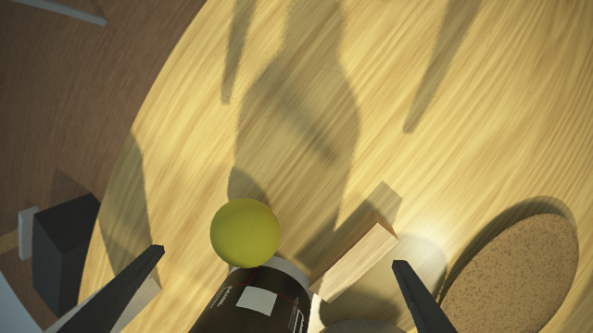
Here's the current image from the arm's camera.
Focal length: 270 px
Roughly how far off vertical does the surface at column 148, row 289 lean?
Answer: 0°.
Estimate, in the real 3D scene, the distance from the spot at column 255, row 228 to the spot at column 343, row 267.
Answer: 0.059 m.
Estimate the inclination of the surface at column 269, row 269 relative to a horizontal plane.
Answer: 89°.
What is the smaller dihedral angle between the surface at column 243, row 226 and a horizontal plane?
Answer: 38°.
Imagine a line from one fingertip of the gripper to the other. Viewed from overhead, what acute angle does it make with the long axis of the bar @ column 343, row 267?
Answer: 53°.
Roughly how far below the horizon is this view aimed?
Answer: 77°.
